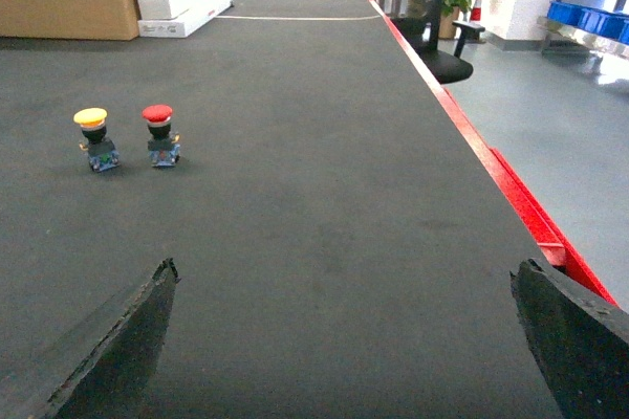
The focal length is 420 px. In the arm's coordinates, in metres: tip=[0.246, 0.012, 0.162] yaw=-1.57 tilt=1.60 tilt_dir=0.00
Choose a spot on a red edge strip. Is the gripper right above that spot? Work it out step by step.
Red edge strip: at (554, 243)
Where the gripper would land: below the picture
Error right in the picture ≈ 0.259 m
Error up in the picture ≈ 0.289 m
Picture right, in the arm's axes = (cos(yaw), sin(yaw)) = (cos(-1.57), sin(-1.57)) = (0.001, -1.000)
Picture up, in the arm's axes = (-sin(yaw), cos(yaw)) = (1.000, 0.001)
Move = error right × picture right + error up × picture up = 0.259 × (0.001, -1.000) + 0.289 × (1.000, 0.001) = (0.289, -0.259) m
New position = tip + move = (0.246, 0.012) + (0.289, -0.259) = (0.535, -0.247) m
Distance to move = √(0.289² + (-0.259)²) = 0.388 m
Lined up (within 0.02 m)? 0.388 ≥ 0.02, so no
